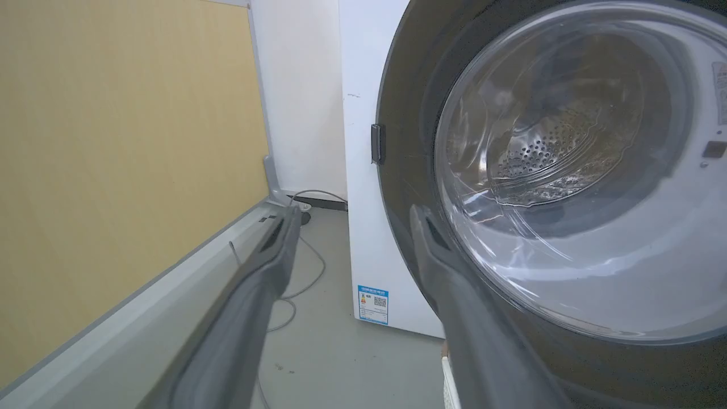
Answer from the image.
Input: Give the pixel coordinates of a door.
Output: (567, 170)
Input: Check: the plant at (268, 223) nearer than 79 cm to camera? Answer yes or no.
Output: I can't answer that: there isn't a plant in the photo.
